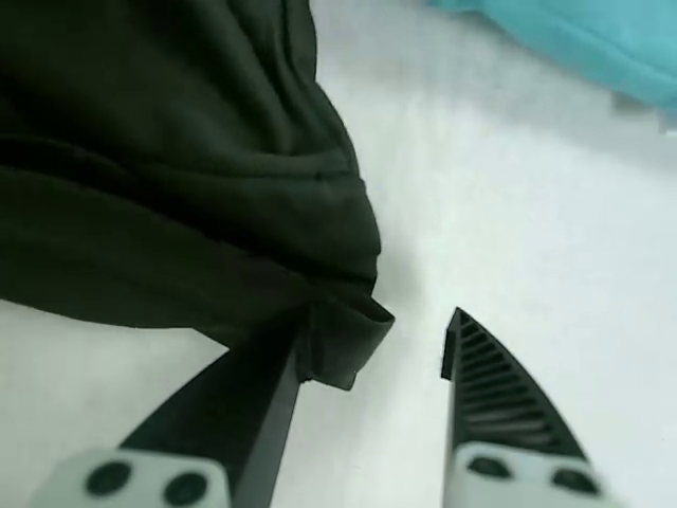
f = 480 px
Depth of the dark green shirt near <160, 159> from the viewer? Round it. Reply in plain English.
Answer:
From the lens, the dark green shirt near <160, 159> is about 11 cm away.
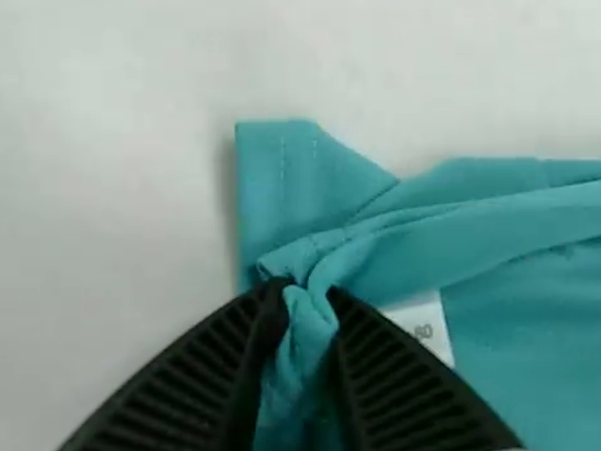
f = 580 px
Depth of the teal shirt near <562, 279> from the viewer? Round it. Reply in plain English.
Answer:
From the lens, the teal shirt near <562, 279> is about 14 cm away.
